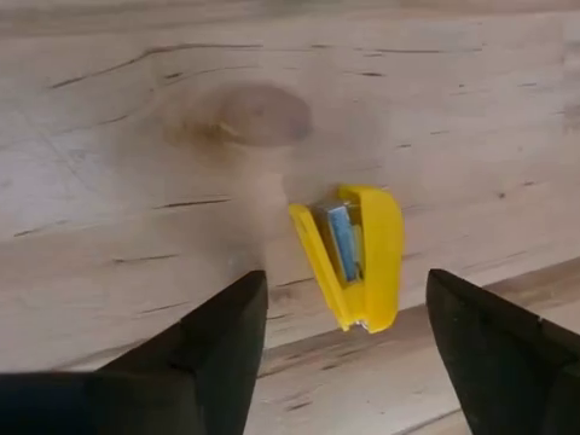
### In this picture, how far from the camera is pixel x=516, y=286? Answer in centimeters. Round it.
roughly 14 centimeters

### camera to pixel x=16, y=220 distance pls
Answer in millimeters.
roughly 96 millimeters

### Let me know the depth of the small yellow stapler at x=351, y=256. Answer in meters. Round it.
roughly 0.10 meters

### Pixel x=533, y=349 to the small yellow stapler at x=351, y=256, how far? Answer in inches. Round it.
roughly 2 inches

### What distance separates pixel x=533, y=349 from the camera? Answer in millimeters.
roughly 61 millimeters

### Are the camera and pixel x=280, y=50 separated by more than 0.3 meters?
no

